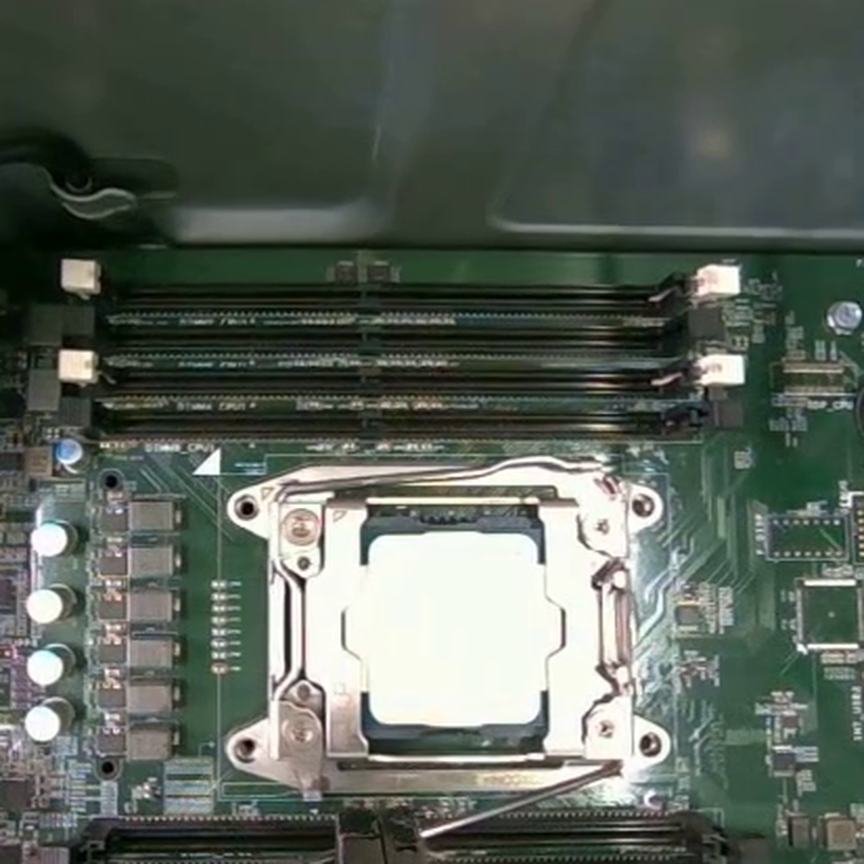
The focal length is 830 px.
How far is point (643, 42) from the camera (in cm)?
12.7
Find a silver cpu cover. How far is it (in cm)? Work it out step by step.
Pixel: (478, 620)
Edge pixels: (269, 632), (631, 621)
Size in the image = sqrt((631 - 269)^2 + (632 - 621)^2) = 362 px
Actual size: about 8.3 cm
Depth = focal length * actual size / size in the image = 830 * 8.3 / 362 = 19.0 cm
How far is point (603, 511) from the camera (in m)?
0.192
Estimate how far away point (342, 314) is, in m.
0.198
